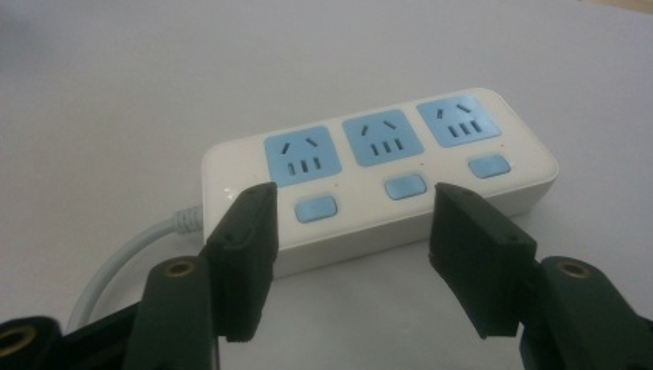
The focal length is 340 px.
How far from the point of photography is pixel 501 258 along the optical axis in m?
0.068

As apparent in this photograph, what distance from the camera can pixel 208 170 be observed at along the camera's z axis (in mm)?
166

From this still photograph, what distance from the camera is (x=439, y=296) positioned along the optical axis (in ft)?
0.500

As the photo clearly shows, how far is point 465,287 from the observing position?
0.080 metres

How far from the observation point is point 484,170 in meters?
0.154

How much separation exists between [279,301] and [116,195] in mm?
120

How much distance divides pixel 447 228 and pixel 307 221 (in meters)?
0.071

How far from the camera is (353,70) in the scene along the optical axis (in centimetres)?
25.1

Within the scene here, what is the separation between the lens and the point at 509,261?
68 mm

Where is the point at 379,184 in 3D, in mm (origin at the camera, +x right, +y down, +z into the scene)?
(25, 0, 154)

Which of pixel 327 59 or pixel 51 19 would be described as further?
pixel 51 19

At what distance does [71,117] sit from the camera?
0.780ft

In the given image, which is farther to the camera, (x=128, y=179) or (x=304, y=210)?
(x=128, y=179)

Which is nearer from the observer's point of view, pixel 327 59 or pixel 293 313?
pixel 293 313

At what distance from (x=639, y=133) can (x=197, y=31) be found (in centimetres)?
33.4

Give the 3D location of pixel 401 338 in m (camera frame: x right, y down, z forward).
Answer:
(0.032, 0.066, 0.144)

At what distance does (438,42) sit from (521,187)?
16.3 cm

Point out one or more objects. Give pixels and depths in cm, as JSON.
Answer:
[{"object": "power strip", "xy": [385, 181], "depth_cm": 15.5}]
